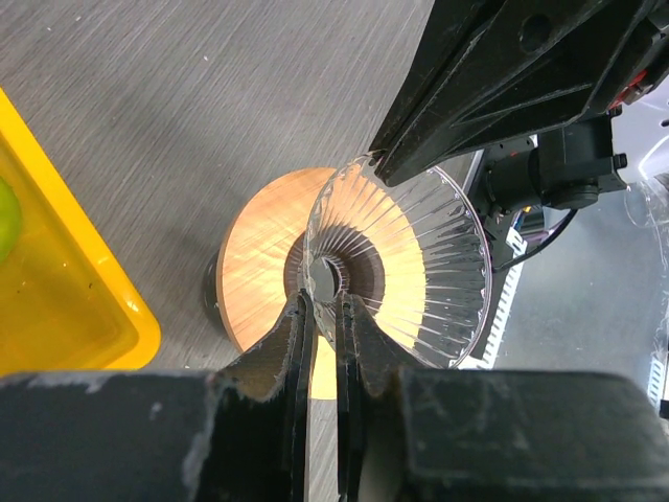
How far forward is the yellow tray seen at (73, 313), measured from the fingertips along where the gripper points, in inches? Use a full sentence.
The approach-axis offset between the TCP and the yellow tray seen at (73, 313) is 2.5 inches.

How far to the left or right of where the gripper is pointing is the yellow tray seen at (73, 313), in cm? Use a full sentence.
The lateral move that lines the hand up with the yellow tray seen at (73, 313) is 17.1 centimetres to the left.

